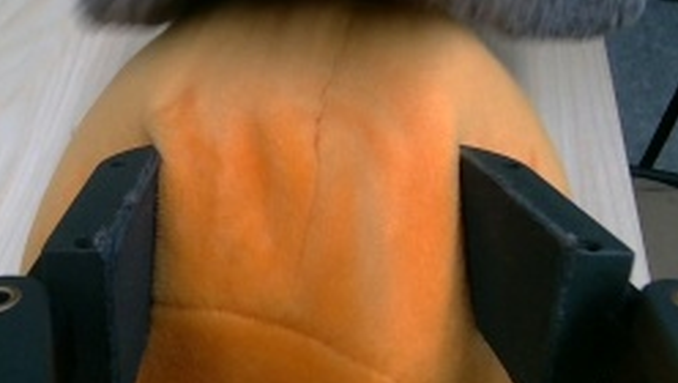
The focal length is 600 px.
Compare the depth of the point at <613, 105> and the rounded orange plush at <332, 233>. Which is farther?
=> The point at <613, 105>
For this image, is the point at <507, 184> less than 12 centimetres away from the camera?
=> Yes
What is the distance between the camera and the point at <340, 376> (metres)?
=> 0.085 metres
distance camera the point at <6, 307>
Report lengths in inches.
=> 2.3 inches
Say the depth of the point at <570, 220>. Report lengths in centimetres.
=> 7.8 centimetres
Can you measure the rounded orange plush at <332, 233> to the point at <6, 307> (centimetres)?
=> 4.3 centimetres
